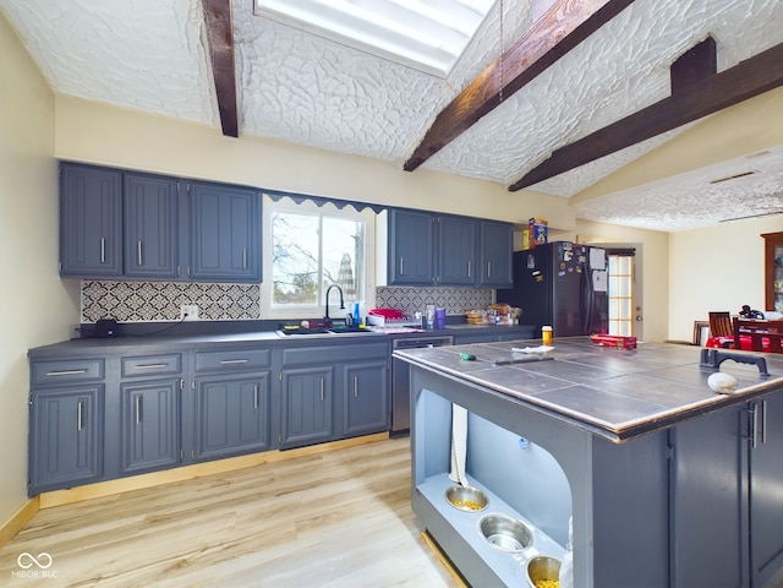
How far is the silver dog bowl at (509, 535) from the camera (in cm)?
148.9
